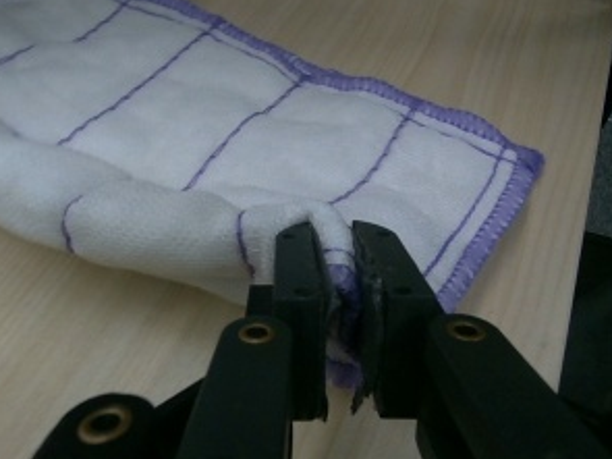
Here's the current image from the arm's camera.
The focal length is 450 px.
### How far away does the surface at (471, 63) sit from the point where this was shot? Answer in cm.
19.1 cm.

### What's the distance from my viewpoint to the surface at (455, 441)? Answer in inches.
2.5 in.

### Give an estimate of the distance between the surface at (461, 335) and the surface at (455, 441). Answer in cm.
1.5 cm.

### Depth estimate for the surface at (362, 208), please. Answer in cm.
12.2 cm.

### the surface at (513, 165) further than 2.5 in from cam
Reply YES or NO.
YES.

